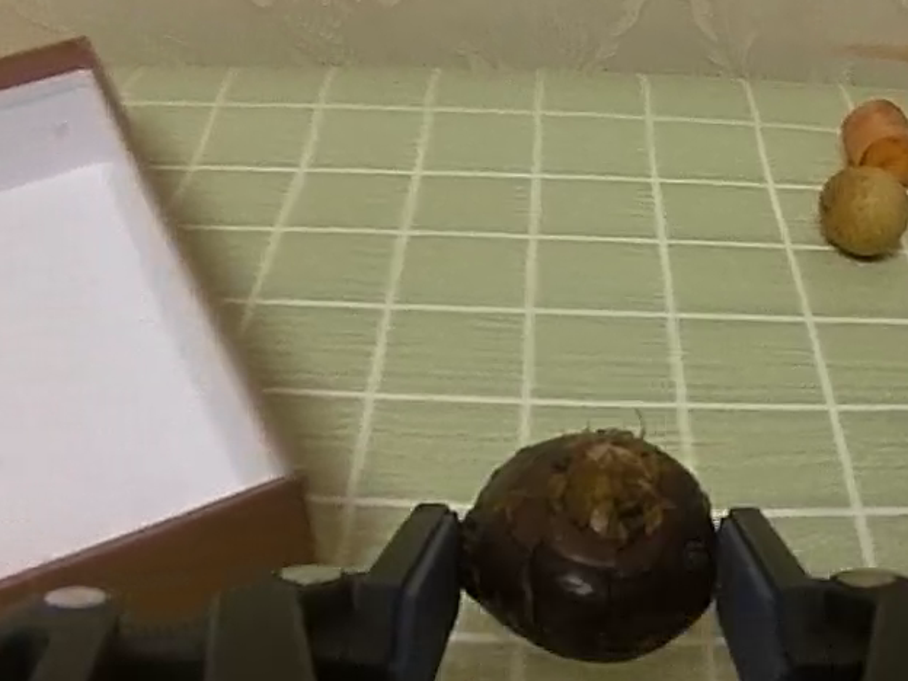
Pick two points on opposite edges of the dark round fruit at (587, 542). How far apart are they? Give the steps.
Real size ≈ 3.1 cm
Endpoints: (587, 432), (587, 659)
Size in pixels = 659 - 432 = 227 px
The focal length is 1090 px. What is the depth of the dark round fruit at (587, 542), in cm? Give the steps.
Distance from the camera = focal length · real size / size in pixels = 1090 · 3.1 / 227 = 14.9 cm
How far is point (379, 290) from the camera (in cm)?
29.2
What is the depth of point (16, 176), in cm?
31.7
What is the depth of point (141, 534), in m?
0.161
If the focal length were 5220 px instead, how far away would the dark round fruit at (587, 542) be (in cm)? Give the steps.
Distance from the camera = focal length · real size / size in pixels = 5220 · 3.1 / 227 = 71.3 cm
